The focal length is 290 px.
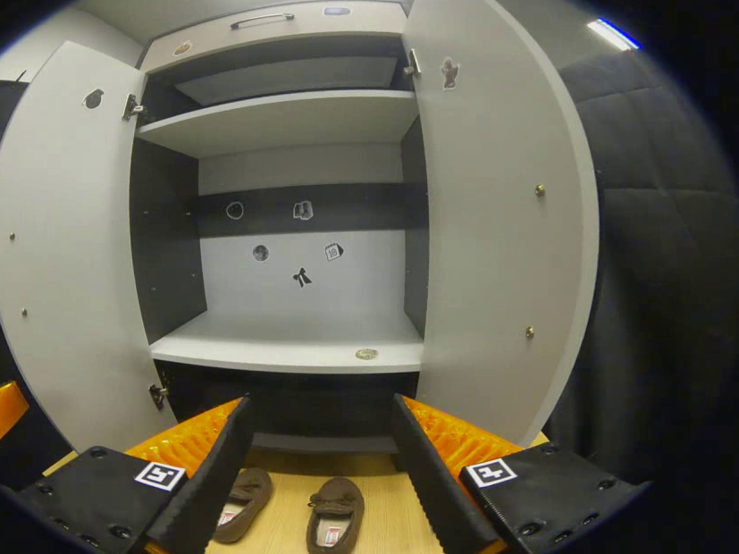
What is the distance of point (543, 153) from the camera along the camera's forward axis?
0.115m

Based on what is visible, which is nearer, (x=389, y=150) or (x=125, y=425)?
(x=125, y=425)

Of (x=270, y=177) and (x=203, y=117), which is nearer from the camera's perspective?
(x=203, y=117)

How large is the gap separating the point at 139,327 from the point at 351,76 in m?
0.727

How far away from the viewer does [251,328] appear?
20.52 inches

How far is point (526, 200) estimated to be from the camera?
0.143 m

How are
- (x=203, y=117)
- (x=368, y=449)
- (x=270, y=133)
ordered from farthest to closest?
(x=270, y=133), (x=368, y=449), (x=203, y=117)

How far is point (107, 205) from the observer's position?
28.5 centimetres

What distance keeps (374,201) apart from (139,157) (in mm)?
513

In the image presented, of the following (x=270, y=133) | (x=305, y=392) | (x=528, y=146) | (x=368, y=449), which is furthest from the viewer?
(x=305, y=392)

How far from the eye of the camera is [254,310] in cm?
65.6

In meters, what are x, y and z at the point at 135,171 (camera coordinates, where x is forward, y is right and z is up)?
(0.344, -0.397, 0.219)

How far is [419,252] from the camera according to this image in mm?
524

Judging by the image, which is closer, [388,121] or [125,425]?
[125,425]

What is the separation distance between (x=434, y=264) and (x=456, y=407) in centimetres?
18.5

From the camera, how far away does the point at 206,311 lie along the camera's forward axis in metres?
0.634

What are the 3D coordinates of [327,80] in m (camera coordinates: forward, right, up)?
(0.514, -0.071, 0.517)

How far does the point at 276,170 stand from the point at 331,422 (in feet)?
2.088

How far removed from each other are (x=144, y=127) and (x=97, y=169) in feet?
0.479

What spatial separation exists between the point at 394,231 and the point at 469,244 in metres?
0.434

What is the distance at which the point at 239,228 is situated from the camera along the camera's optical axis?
2.056ft

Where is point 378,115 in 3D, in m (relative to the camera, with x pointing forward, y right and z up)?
(0.432, 0.029, 0.320)

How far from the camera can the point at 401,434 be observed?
0.124 metres
